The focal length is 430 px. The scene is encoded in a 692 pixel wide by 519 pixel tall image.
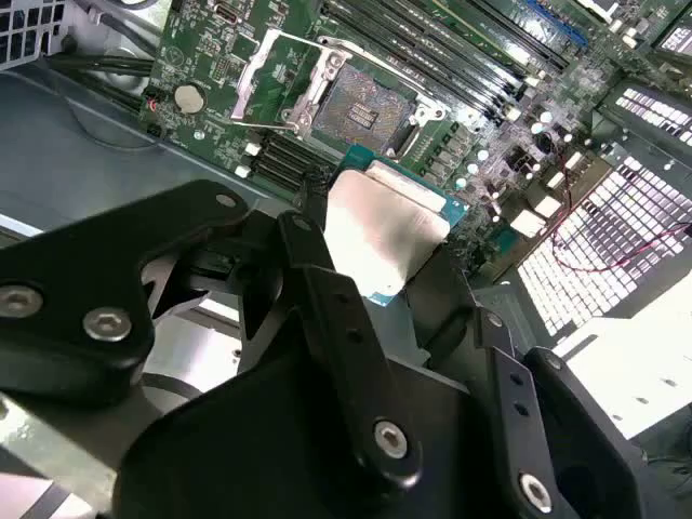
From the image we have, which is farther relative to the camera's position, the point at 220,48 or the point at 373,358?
the point at 220,48

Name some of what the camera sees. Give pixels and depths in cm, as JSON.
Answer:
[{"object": "cpu", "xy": [384, 233], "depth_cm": 14.7}]

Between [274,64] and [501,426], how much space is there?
11.06 inches

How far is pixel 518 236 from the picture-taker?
352 millimetres

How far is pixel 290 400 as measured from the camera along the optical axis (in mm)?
68

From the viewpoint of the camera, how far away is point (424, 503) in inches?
2.45

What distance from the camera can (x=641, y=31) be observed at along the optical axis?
277mm

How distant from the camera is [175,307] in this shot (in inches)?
3.95

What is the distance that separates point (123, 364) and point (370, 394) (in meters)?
0.04

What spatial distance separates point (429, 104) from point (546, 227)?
130 millimetres

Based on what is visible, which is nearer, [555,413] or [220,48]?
[555,413]

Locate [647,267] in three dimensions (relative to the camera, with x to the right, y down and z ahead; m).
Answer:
(0.172, 0.006, 0.240)

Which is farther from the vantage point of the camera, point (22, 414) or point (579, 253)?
point (579, 253)

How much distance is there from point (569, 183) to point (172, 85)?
299 millimetres

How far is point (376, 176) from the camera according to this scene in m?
0.14

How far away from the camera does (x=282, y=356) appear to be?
0.252 ft

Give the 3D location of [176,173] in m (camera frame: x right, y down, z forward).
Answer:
(-0.119, -0.060, 0.305)

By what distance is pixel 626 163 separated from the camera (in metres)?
0.29
